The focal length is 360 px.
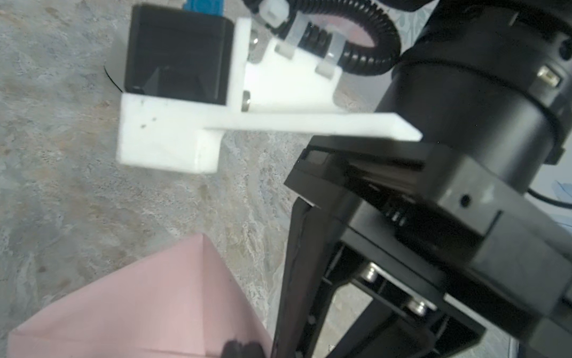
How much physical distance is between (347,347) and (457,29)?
0.118m

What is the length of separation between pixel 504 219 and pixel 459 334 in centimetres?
5.5

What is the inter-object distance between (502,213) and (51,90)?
0.353 m

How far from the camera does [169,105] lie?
0.338 ft

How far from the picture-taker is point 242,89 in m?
0.108

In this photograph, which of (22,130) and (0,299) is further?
(22,130)

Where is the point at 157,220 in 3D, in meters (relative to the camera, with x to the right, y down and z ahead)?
(-0.112, 0.033, 0.304)

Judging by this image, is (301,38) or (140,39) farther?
(301,38)

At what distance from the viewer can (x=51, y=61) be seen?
321 millimetres

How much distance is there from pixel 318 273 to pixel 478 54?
0.084 metres

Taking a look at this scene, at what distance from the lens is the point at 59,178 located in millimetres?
275

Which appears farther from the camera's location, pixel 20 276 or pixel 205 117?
pixel 20 276

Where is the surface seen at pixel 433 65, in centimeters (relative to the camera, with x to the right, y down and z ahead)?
(5.0, -3.7, 12.8)

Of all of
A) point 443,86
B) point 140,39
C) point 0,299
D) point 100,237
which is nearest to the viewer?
point 140,39

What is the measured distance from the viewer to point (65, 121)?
0.986 ft

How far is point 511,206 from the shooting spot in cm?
9.5

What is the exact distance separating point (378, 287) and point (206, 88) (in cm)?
8.6

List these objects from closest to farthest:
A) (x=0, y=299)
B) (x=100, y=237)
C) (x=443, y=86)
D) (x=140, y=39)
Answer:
1. (x=140, y=39)
2. (x=443, y=86)
3. (x=0, y=299)
4. (x=100, y=237)

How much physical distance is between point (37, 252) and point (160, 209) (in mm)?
98

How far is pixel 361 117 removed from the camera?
0.358 feet

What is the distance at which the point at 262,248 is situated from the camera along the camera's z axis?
350 millimetres

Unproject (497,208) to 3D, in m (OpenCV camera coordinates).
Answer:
(0.050, 0.006, 0.094)

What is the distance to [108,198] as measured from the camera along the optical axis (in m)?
0.289
